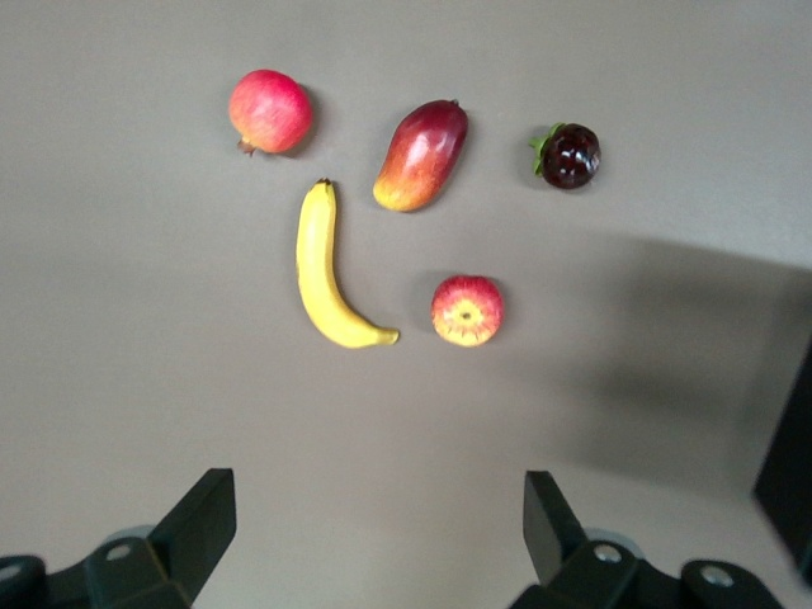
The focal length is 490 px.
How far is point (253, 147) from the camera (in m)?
0.51
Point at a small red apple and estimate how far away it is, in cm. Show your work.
Position in the image: (466, 303)
Edge pixels: (432, 310), (503, 310)
Apparent span = 503 − 432 = 71 px
True span ≈ 7.0 cm
Distance = focal length × true span / apparent span = 490 × 7.0 / 71 = 48.3 cm
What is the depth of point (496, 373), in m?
0.56
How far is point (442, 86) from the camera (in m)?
0.51
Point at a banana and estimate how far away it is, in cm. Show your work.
Position in the image: (331, 314)
Edge pixels: (302, 209), (363, 347)
Apparent span = √((363 − 302)² + (347 − 209)²) = 151 px
True span ≈ 16.3 cm
Distance = focal length × true span / apparent span = 490 × 16.3 / 151 = 52.9 cm
